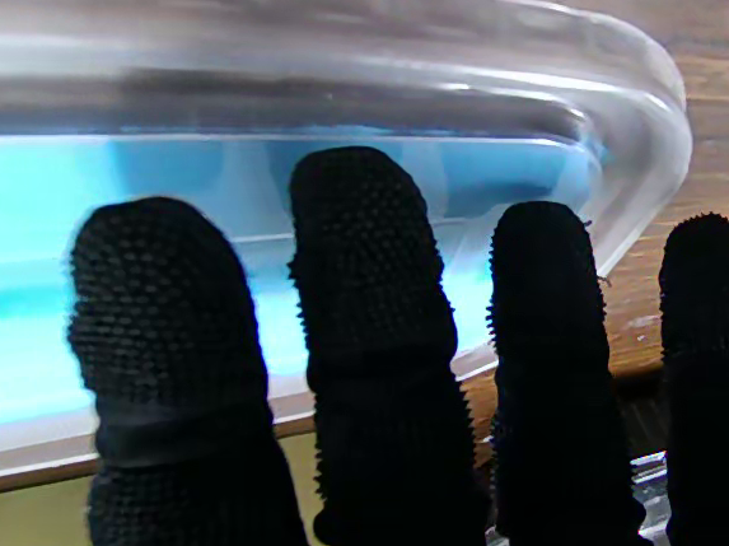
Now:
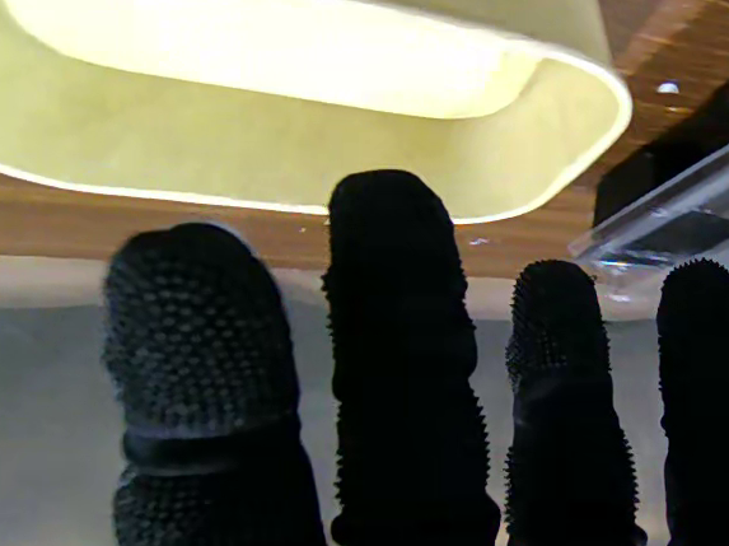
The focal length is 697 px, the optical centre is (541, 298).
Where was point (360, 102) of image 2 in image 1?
hidden
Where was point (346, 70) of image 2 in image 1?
hidden
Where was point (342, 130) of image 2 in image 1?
out of view
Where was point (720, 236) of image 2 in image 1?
out of view
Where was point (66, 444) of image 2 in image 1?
out of view
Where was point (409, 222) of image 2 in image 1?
on the gripper
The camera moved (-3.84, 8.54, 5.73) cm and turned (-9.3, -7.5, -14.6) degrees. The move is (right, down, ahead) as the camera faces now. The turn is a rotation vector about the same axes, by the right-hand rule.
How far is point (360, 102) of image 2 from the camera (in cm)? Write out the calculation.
Same point in image 1: hidden, so can't triangulate
Estimated depth ≈ 24.1 cm
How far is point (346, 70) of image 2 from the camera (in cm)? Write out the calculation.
Same point in image 1: hidden, so can't triangulate
Estimated depth ≈ 22.3 cm
